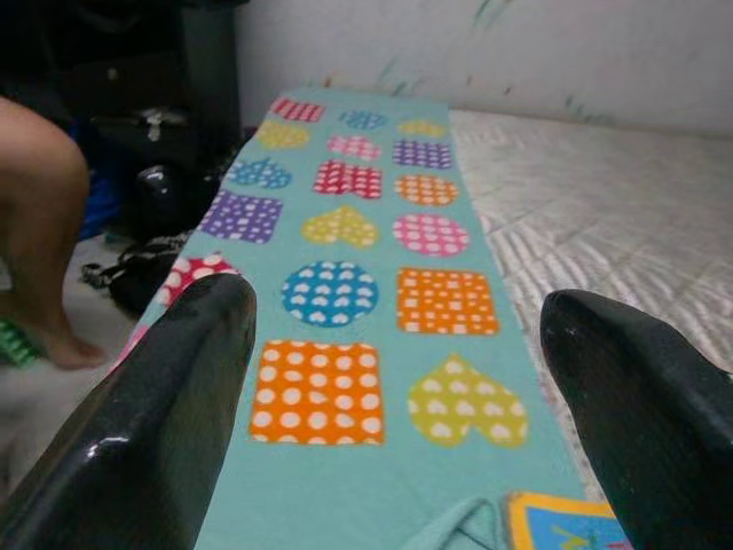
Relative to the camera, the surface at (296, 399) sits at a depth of 47.9 centimetres.
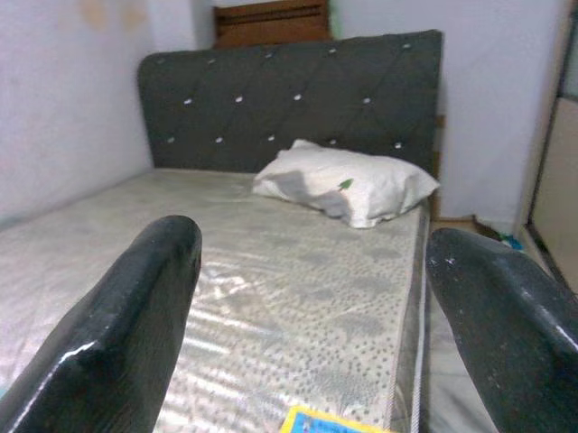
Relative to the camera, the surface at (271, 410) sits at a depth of 54.6 centimetres.
